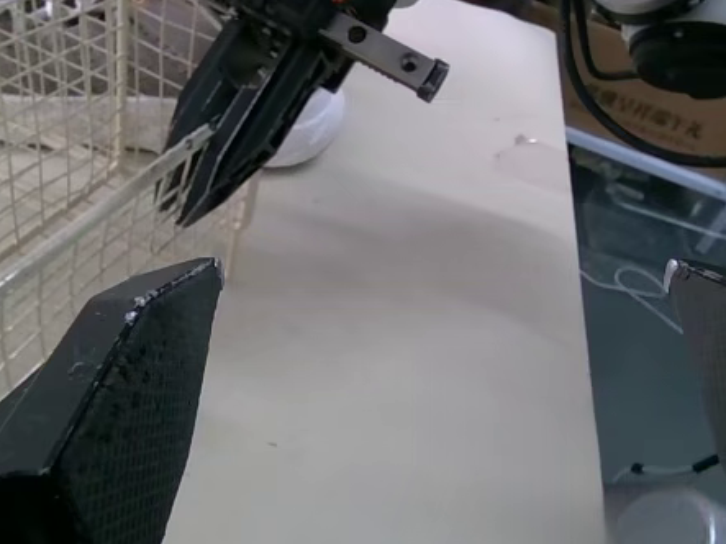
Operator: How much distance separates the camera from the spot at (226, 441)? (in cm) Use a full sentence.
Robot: The z-distance from the camera to the spot at (226, 441) is 24.0 centimetres.
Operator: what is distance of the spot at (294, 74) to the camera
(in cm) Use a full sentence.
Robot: The spot at (294, 74) is at a depth of 21.7 centimetres.
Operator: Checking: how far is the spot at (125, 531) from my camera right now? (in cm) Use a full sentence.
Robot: In camera coordinates, the spot at (125, 531) has a depth of 7.0 centimetres.
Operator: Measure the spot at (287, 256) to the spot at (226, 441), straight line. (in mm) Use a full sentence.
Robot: The spot at (226, 441) lies at a distance from the spot at (287, 256) of about 101 millimetres.
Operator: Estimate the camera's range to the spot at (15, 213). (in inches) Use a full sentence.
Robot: The spot at (15, 213) sits 11.3 inches from the camera.
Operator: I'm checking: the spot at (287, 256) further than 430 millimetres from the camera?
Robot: no
